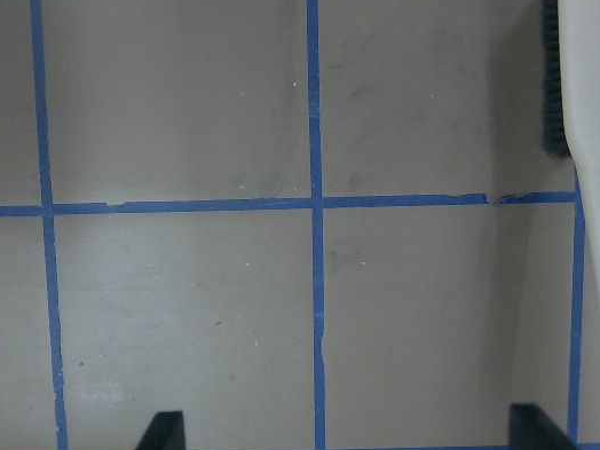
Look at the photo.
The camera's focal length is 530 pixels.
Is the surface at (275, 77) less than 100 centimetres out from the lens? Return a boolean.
True
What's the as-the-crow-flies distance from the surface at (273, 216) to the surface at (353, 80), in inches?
About 5.5 inches.
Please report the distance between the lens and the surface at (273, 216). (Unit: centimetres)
About 48.0 centimetres.
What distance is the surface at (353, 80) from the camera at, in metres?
About 0.467 metres.
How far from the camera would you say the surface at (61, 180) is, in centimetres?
About 47.9 centimetres.
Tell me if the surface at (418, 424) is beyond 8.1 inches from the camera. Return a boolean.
True
